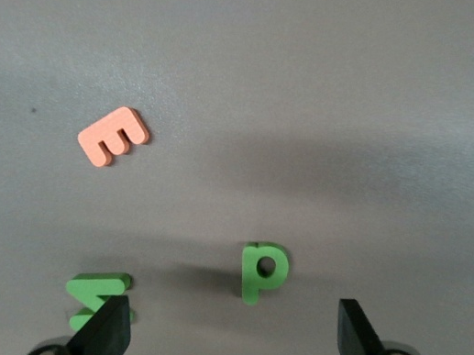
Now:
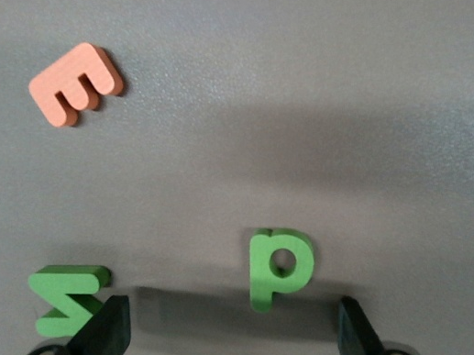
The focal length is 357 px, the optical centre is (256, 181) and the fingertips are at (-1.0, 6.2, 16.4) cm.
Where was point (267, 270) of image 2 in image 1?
[255, 273]
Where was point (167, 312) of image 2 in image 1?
[177, 308]
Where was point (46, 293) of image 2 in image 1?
[80, 295]
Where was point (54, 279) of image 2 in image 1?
[88, 284]
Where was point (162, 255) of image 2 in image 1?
[174, 262]
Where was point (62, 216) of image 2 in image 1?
[95, 234]
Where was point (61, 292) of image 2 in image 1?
[93, 294]
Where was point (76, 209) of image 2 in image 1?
[106, 229]
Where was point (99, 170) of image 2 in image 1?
[126, 198]
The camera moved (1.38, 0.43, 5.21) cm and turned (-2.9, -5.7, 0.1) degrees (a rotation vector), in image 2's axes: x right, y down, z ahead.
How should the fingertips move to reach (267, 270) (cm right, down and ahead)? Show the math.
Same point in image 1: (255, 273)
Lens distortion: small
Corrected for the turn = (255, 273) rotated by (2.9, 5.7, -0.1) degrees = (291, 254)
Shift in x = 291 - 267 = 24 px
Pixels from centre = 291 - 256 = 35 px
Depth = (focal length × move right - pixels from centre × move ahead) / shift = (357 × 1.38 - 35 × 5.21) / 24 = (492.66 - 182.35) / 24 = 310.31 / 24 = 12.9 cm
Right of the camera = (x - centre x) × depth / focal length = (267 - 256) × 12.9 / 357 = 0.4 cm
Down from the camera = (y - centre y) × depth / focal length = (270 - 181) × 12.9 / 357 = 3.2 cm
Offset = (right, down, depth) - fingertips = (0.4, 3.2, 12.9) - (-1.0, 6.2, 16.4) = (1.4, -3.0, -3.5) cm
Is that point where the fingertips would close? no
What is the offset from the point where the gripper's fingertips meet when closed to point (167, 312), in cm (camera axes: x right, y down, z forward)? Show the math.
Same point in image 1: (177, 308)
Lens distortion: small
Corrected for the turn = (177, 308) rotated by (2.9, 5.7, -0.1) degrees = (215, 286)
Shift in x = 215 - 167 = 48 px
Pixels from centre = 215 - 256 = -41 px
Depth = (focal length × move right - pixels from centre × move ahead) / shift = (357 × 1.38 - (-41) × 5.21) / 48 = (492.66 - (-213.61)) / 48 = 706.27 / 48 = 14.7 cm
Right of the camera = (x - centre x) × depth / focal length = (167 - 256) × 14.7 / 357 = -3.7 cm
Down from the camera = (y - centre y) × depth / focal length = (312 - 181) × 14.7 / 357 = 5.4 cm
Offset = (right, down, depth) - fingertips = (-3.7, 5.4, 14.7) - (-1.0, 6.2, 16.4) = (-2.7, -0.8, -1.7) cm
Is that point where the fingertips would close? maybe
